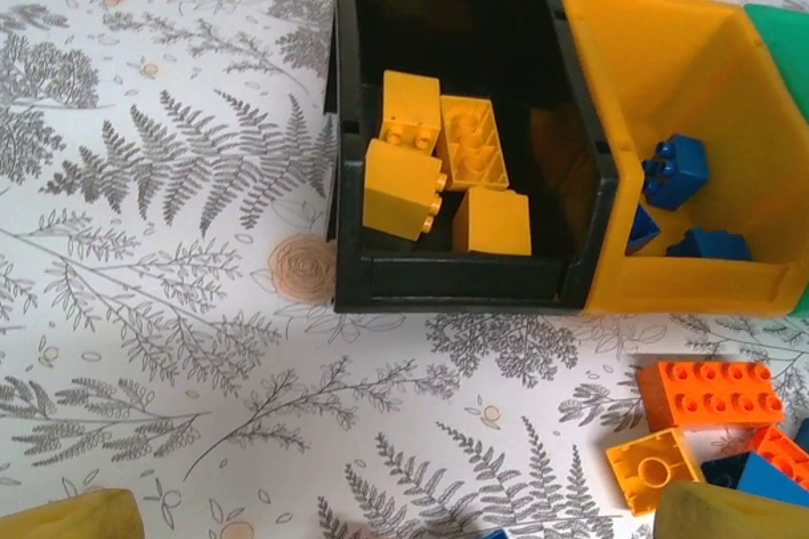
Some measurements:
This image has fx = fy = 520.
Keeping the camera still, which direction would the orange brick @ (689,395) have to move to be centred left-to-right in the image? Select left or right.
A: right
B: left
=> B: left
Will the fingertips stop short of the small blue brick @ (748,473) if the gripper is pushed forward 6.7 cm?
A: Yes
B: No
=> A: Yes
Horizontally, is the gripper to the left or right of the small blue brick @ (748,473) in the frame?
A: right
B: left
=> B: left
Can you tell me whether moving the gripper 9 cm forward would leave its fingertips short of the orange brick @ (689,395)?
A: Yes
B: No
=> A: Yes
